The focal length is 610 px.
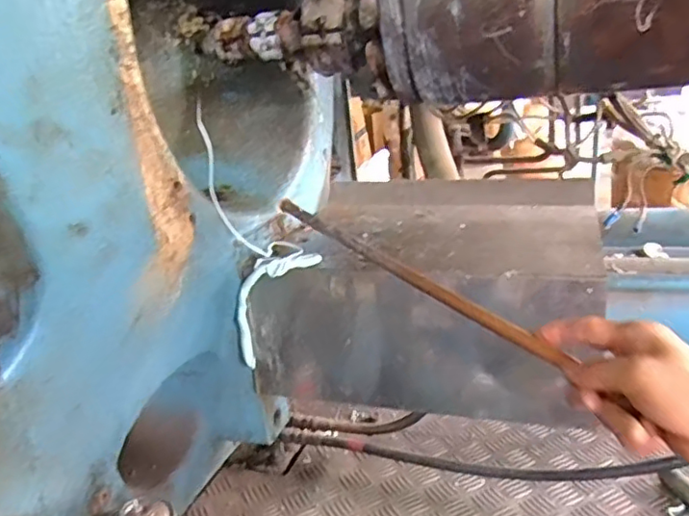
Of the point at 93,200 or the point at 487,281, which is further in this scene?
the point at 487,281

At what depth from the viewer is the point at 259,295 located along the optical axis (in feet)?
3.067

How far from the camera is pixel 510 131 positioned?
1.058 metres

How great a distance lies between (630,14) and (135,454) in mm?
656

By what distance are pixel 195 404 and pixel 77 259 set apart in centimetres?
30.6

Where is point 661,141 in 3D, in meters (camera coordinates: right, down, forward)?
(0.341, -0.126, 0.659)

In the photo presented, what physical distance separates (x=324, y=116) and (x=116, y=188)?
1.506 ft

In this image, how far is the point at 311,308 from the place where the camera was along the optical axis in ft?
3.182

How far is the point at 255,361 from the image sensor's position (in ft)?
2.245

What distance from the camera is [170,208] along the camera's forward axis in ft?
1.796

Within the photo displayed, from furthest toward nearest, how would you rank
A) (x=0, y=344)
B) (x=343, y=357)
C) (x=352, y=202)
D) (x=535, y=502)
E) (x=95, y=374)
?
(x=343, y=357), (x=352, y=202), (x=535, y=502), (x=95, y=374), (x=0, y=344)

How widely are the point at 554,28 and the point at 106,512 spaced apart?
0.599 metres

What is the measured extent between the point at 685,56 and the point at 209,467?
2.196ft

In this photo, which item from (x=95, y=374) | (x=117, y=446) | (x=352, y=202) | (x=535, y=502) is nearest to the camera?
(x=95, y=374)

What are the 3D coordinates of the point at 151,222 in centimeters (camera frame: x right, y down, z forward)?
(-16.7, -3.0, 52.8)

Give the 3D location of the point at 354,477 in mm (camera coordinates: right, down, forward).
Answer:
(14, 312, 873)

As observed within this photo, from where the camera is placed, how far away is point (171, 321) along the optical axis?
0.595 m

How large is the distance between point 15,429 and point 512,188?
653mm

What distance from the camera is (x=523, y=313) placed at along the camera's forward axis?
563mm

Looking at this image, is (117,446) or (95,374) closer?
(95,374)

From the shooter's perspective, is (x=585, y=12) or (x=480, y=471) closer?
(x=585, y=12)

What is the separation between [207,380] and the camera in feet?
2.361

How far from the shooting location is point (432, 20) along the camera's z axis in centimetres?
52.8
